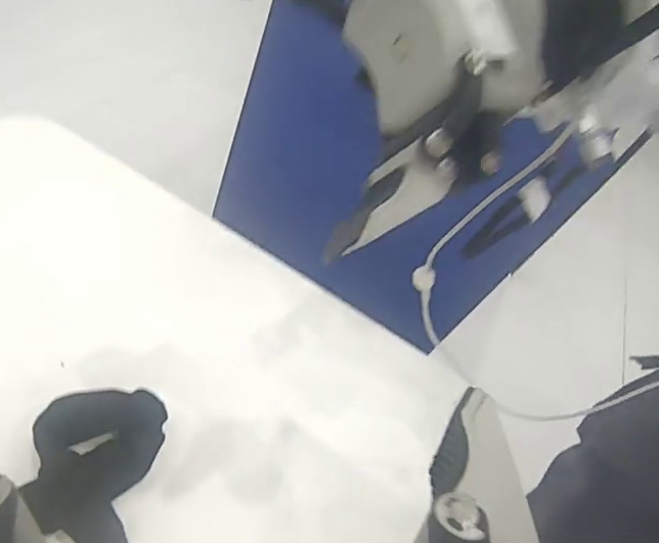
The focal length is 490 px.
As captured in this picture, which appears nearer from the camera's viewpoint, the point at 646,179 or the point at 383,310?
the point at 383,310

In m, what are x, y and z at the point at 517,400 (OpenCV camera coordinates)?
(0.548, 0.378, 1.499)

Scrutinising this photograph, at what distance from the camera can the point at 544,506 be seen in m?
0.705

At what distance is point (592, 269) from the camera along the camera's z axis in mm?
2200

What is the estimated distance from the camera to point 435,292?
0.696 metres

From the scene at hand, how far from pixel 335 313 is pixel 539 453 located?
1.157 metres

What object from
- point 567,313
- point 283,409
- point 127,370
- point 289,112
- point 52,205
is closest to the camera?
point 127,370

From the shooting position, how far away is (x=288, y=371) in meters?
0.420

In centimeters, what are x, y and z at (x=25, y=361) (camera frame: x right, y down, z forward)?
(-22.6, 6.3, 32.7)

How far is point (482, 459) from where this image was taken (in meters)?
0.100

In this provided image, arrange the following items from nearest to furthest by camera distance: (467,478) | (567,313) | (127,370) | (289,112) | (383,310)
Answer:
(467,478), (127,370), (289,112), (383,310), (567,313)

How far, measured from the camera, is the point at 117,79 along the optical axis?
182.5 centimetres

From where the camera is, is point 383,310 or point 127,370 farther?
point 383,310

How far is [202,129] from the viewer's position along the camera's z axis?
5.868 ft

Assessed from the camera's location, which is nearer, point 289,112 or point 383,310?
point 289,112

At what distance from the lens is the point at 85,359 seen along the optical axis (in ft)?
1.148

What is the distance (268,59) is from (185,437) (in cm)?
47.5

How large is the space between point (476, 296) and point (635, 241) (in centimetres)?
222.4

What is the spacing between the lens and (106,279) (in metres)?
0.410

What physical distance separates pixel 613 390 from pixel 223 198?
1520mm

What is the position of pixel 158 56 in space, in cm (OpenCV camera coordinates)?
(-68.7, -86.4, 203.9)

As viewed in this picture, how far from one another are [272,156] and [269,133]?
0.030m

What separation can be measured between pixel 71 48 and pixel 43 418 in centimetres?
200.4
